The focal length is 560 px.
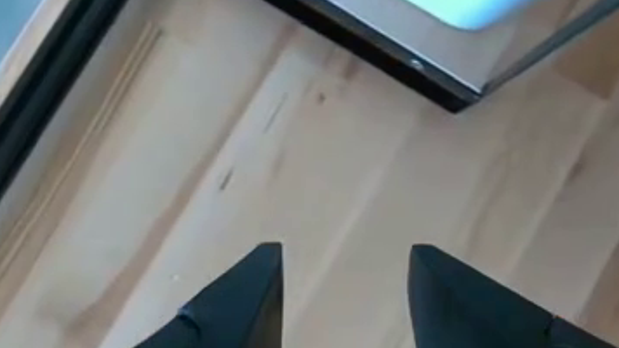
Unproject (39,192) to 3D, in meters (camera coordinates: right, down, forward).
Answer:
(-0.158, 0.011, 0.326)

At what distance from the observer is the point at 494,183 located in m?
0.325

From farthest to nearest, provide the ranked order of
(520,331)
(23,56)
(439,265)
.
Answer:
(23,56), (439,265), (520,331)

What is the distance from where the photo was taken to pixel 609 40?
1.086 ft

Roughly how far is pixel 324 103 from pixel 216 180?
77 mm

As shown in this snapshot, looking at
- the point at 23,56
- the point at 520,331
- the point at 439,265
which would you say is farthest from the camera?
the point at 23,56

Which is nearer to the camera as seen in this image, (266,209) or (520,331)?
(520,331)

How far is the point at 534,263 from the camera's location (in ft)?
1.051

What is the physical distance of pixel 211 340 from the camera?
67mm

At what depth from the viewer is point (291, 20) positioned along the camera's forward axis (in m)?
0.334

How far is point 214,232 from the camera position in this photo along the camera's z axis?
1.060ft

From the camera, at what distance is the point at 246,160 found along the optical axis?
32.6cm

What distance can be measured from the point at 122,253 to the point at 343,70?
166 millimetres

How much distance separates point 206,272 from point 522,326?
26.6cm

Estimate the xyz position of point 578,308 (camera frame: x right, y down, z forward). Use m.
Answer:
(0.152, 0.076, 0.318)

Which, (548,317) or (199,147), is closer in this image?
(548,317)

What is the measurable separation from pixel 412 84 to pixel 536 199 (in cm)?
9.7

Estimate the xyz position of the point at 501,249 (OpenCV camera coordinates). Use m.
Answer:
(0.109, 0.043, 0.321)

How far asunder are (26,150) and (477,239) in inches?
10.43

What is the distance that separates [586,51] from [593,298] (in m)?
0.143

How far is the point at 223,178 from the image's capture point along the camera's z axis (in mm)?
326

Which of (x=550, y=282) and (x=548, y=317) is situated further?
(x=550, y=282)

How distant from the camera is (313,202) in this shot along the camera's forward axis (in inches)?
12.76
